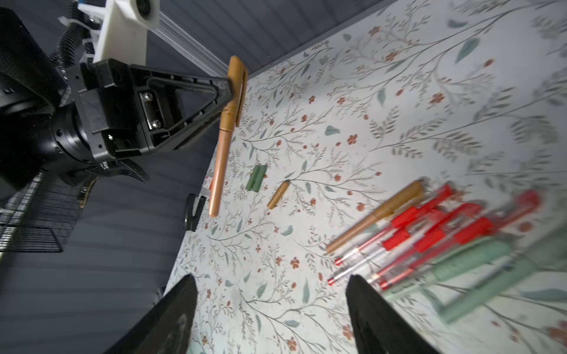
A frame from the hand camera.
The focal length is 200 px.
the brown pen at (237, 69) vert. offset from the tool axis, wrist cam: Up 0.087 meters
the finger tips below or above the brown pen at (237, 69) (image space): Below
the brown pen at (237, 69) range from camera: 0.154 meters
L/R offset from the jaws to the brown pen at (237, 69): Left 0.031 meters
